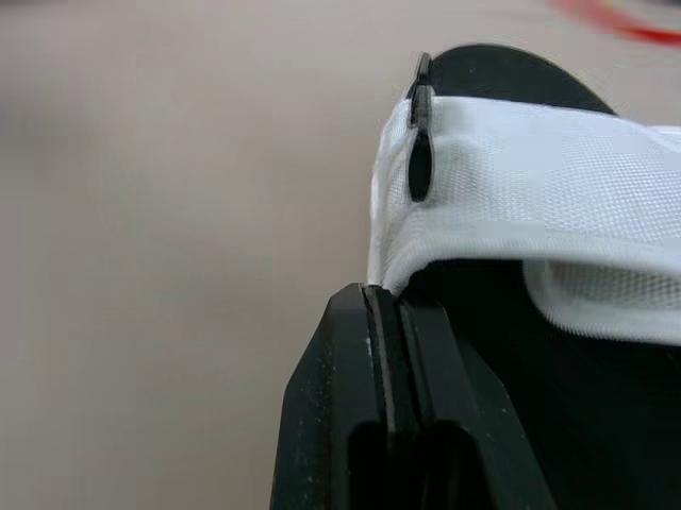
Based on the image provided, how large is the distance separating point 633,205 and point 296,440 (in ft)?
0.276

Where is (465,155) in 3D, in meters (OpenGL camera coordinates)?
(0.029, 0.023, -0.095)

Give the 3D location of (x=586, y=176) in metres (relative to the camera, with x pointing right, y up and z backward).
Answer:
(0.056, 0.018, -0.093)

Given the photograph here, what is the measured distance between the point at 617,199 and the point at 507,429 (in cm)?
6.0

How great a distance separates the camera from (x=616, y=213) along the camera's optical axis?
0.086 metres

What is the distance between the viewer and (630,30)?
273 millimetres

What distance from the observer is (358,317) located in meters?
0.071

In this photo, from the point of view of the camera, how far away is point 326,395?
0.198 ft

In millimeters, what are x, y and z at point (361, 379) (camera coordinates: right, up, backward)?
(3, -17, -60)

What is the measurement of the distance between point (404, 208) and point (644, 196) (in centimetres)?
5.4

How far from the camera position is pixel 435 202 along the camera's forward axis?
85 mm

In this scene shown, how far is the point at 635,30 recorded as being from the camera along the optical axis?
0.273 meters

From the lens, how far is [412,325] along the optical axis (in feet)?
0.229

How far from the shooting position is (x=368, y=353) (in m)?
0.064

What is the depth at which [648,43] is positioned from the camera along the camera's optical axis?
262mm

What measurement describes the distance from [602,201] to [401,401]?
64 millimetres

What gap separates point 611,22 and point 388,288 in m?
0.312
